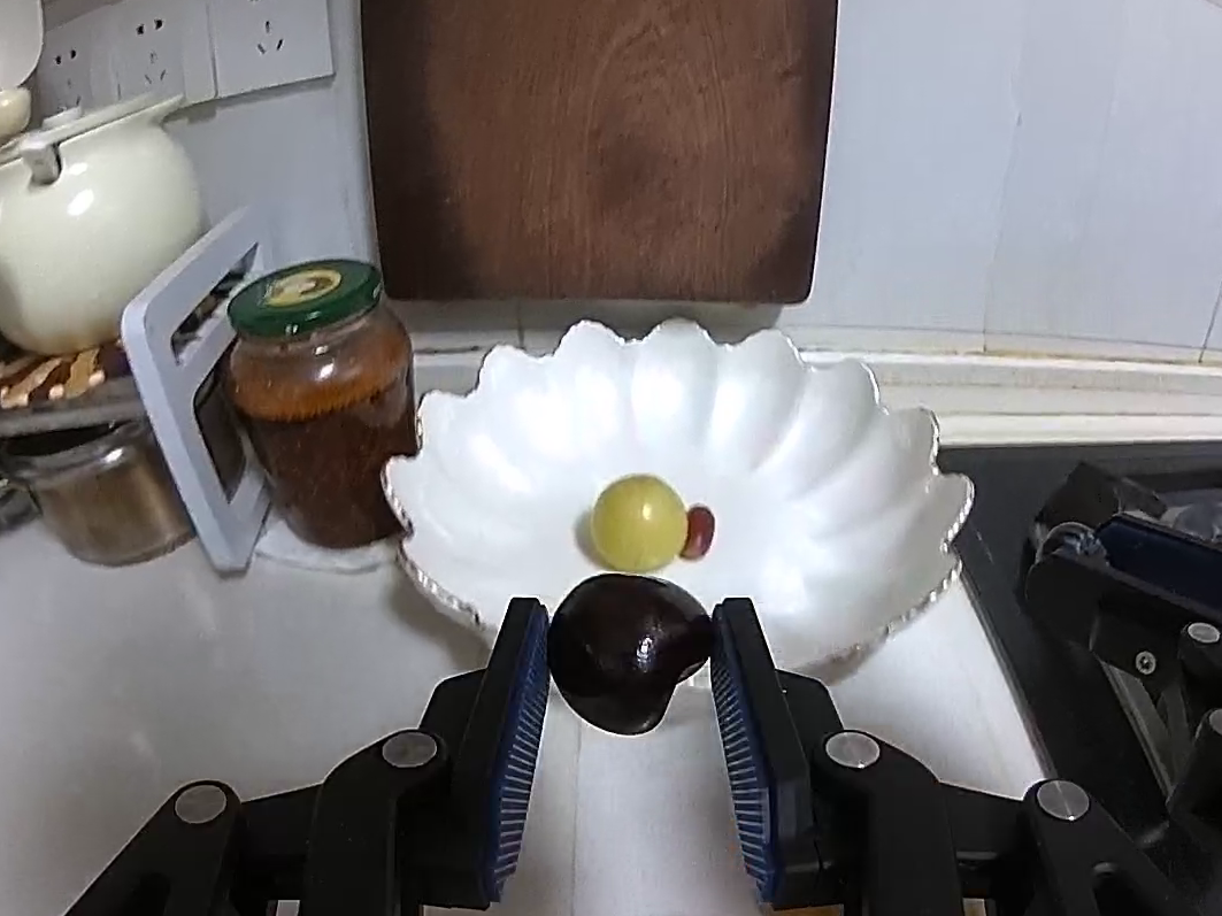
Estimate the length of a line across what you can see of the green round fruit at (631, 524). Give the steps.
Actual size ≈ 4.7 cm
Edge pixels: (590, 524), (686, 524)
Apparent size = 686 - 590 = 96 px
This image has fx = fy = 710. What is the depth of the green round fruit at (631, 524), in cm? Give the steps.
Depth = focal length × actual size / apparent size = 710 × 4.7 / 96 = 34.8 cm
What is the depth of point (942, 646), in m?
0.319
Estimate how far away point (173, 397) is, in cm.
28.4
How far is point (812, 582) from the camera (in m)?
0.351
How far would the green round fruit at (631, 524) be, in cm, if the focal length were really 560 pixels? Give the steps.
Depth = focal length × actual size / apparent size = 560 × 4.7 / 96 = 27.4 cm
